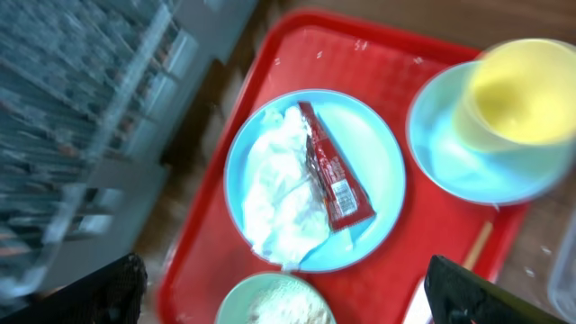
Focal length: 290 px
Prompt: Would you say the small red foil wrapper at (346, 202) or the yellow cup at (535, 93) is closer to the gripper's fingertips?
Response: the small red foil wrapper

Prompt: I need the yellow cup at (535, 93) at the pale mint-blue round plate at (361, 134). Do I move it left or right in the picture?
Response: left

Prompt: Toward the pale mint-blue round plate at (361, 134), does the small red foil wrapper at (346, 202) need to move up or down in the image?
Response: up

